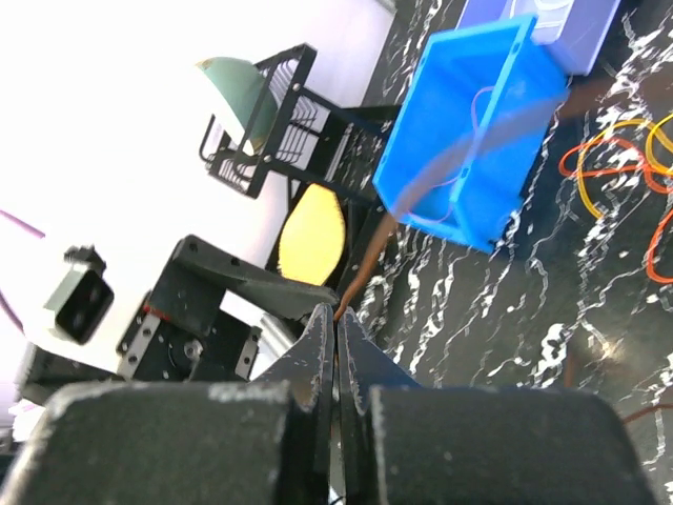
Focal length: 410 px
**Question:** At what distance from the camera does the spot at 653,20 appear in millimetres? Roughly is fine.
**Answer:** 424

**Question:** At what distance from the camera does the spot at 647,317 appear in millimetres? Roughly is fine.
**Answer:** 365

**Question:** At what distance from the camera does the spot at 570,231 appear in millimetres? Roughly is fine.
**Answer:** 437

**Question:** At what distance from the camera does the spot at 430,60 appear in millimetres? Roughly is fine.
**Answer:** 528

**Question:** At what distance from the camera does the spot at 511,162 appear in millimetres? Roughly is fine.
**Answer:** 468

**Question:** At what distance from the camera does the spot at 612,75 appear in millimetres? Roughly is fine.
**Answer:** 443

